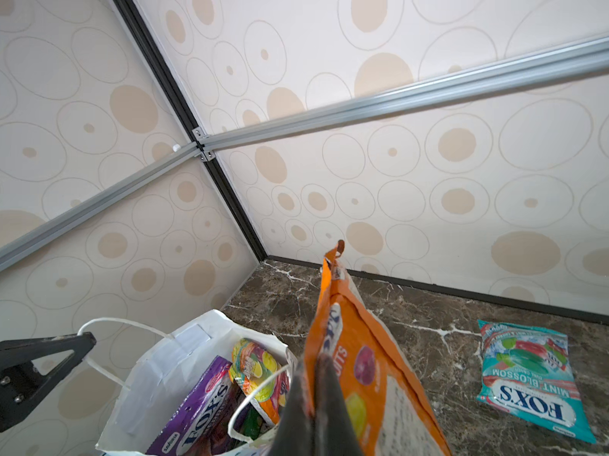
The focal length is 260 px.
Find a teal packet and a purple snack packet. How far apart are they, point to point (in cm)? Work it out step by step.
Teal packet: pixel (527, 375), depth ≈ 39.9 cm
Purple snack packet: pixel (199, 403), depth ≈ 33.4 cm
Offset across the image ≈ 48.2 cm
Depth offset = 39.9 − 33.4 = 6.5 cm
Straight-line distance = √(offset across the image² + depth offset²) = √(48.2² + 6.5²) = 48.6 cm
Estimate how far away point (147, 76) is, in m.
0.660
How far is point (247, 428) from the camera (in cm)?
36.2
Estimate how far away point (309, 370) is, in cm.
8.3
